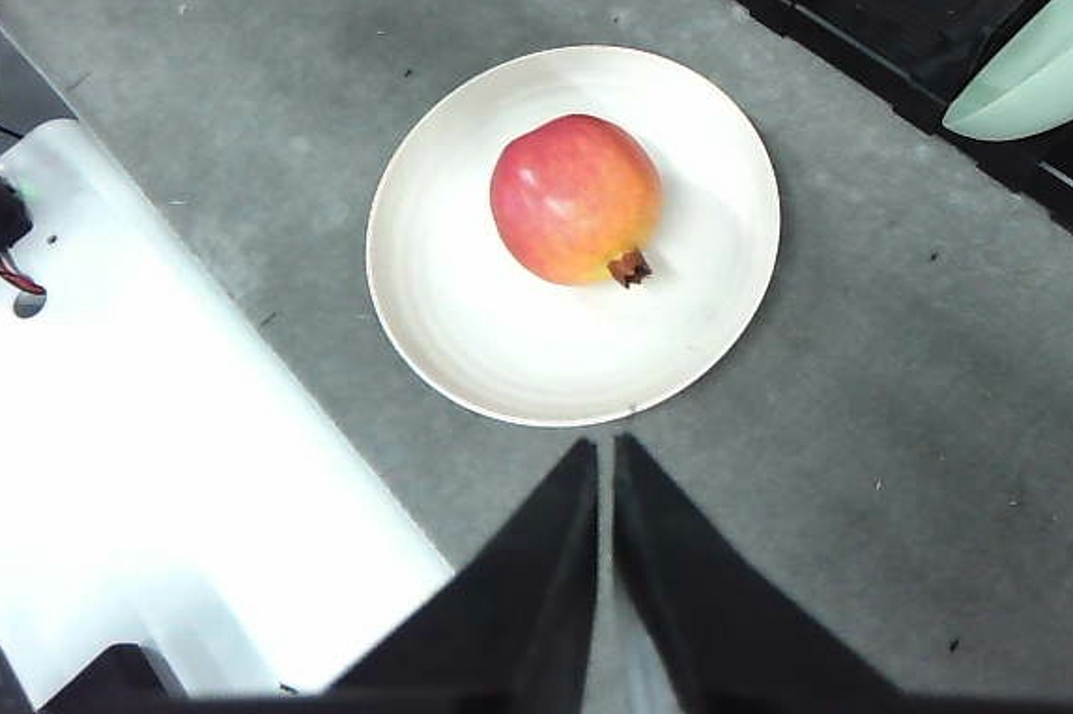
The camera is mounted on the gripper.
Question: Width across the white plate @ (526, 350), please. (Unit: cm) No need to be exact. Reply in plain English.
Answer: Approximately 20 centimeters.

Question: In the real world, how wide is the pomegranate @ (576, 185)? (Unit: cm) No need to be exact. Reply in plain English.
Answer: Around 8 centimeters, I'd say.

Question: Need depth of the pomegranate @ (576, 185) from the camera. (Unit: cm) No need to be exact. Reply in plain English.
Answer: Approximately 37 centimeters.

